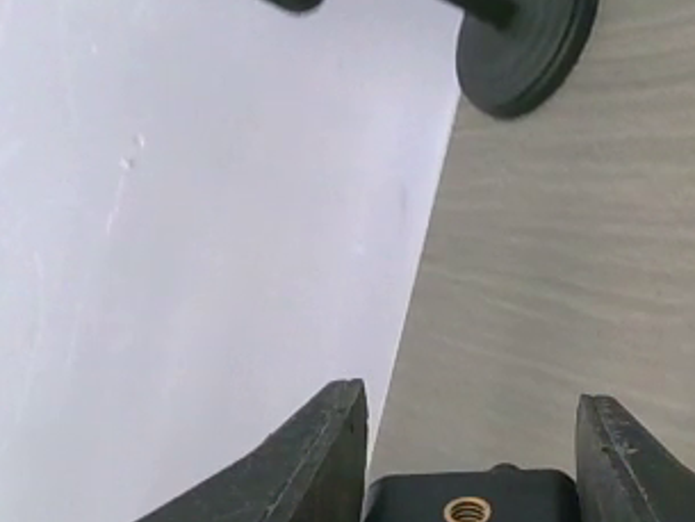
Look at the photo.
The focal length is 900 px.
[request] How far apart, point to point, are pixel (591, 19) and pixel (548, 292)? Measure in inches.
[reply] 6.0 in.
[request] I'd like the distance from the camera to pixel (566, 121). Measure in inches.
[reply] 18.8 in.
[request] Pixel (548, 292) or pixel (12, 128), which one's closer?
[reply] Pixel (548, 292).
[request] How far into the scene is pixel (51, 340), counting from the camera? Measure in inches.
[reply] 21.9 in.
